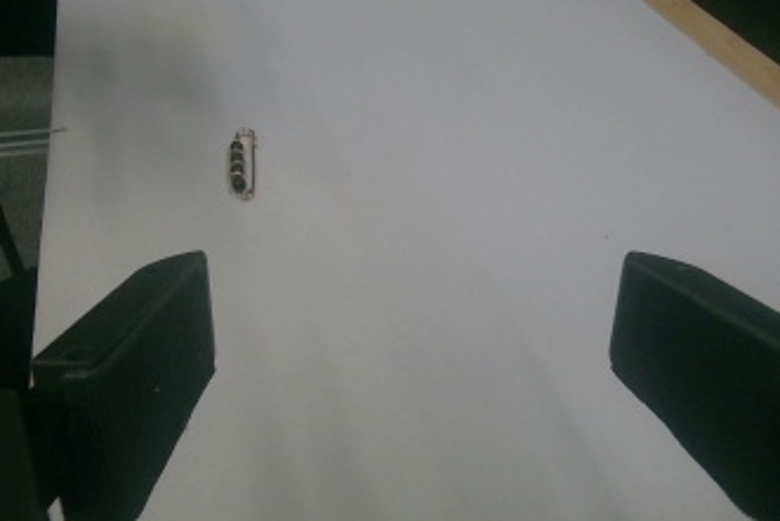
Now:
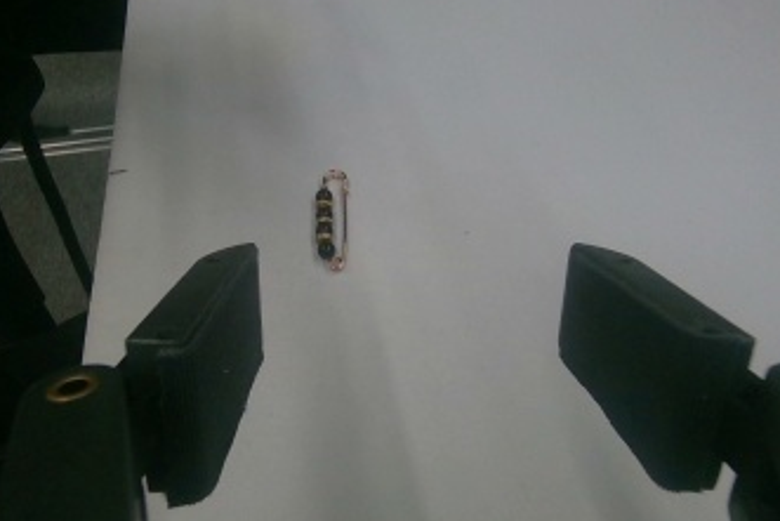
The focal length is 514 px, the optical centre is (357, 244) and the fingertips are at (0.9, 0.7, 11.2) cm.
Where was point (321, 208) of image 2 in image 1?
[234, 155]
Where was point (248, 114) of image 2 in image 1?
[171, 89]
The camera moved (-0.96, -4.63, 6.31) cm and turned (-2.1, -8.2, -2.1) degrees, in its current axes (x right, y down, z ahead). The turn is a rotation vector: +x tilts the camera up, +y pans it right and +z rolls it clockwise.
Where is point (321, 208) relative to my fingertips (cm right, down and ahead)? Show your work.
Match in image 1: (234, 155)
Lens distortion: small
Without the rotation = (234, 155) rotated by (2.1, 8.2, 2.1) degrees = (313, 135)
Shift in y = 135 − 208 = -73 px
Pixels from centre = 135 − 244 = -109 px
Depth = (focal length × move down − pixels from centre × move ahead) / shift = (514 × (-4.63) − (-109) × 6.31) / (-73) = (-2379.82 − (-687.79)) / (-73) = -1692.03 / (-73) = 23.2 cm
Right of the camera = (x − centre x) × depth / focal length = (321 − 357) × 23.2 / 514 = -1.6 cm
Down from the camera = (y − centre y) × depth / focal length = (208 − 244) × 23.2 / 514 = -1.6 cm
From the fingertips = (right, down, depth) − fingertips = (-1.6, -1.6, 23.2) − (0.9, 0.7, 11.2) = (-2.5, -2.3, 12.0) cm
Is that point where the fingertips would close? no
